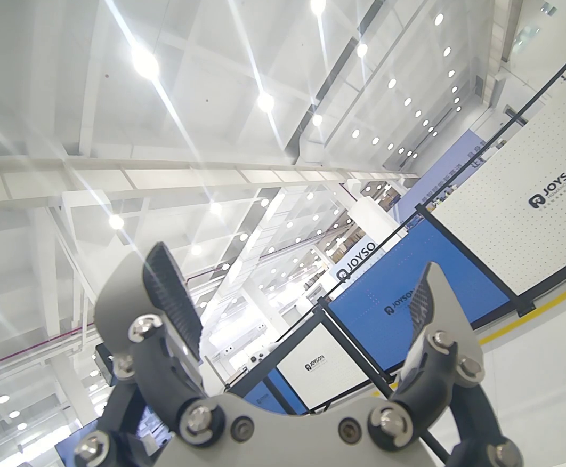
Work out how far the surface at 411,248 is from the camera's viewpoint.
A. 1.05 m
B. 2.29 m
B
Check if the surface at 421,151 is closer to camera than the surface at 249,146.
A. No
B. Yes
A
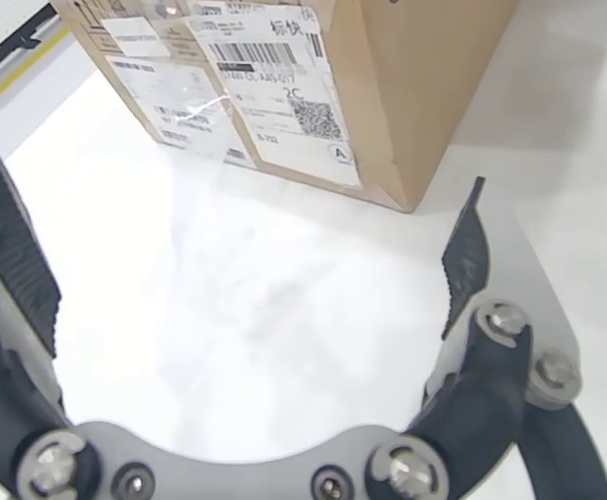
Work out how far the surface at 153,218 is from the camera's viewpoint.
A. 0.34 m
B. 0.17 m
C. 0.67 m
A
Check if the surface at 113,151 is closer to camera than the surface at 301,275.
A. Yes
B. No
B
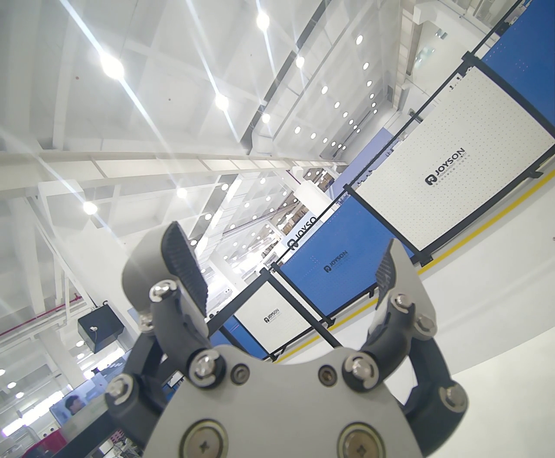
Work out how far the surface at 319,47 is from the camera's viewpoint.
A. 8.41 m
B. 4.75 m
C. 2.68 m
A
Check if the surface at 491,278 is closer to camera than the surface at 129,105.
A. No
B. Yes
B
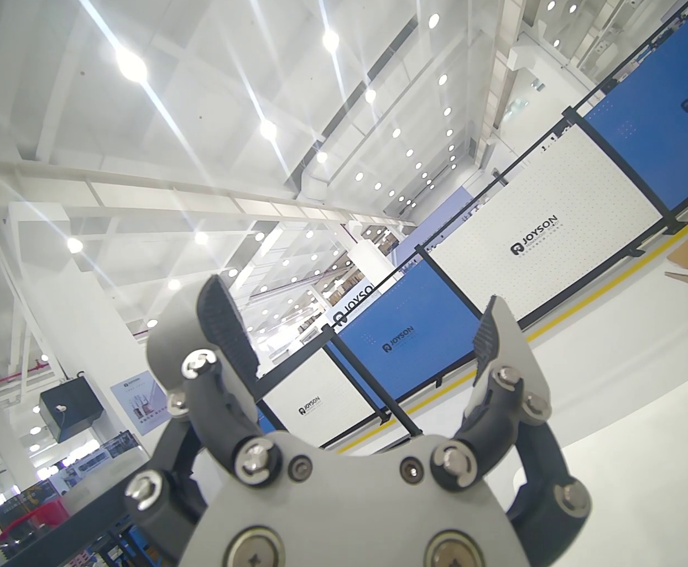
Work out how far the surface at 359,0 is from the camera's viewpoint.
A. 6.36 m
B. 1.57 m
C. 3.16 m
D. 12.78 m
A
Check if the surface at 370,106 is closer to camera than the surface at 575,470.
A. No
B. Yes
A
